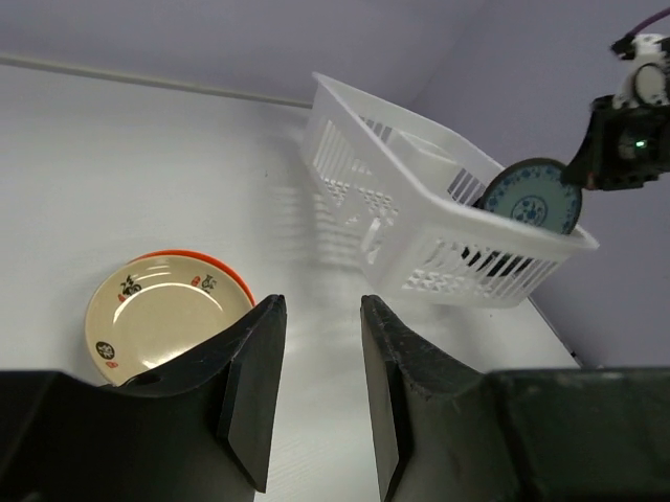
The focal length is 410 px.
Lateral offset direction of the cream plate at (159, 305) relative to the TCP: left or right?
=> Left
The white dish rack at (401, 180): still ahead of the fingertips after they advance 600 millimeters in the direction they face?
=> No
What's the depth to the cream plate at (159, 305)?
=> 401 millimeters
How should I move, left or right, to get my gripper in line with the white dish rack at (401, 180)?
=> Right
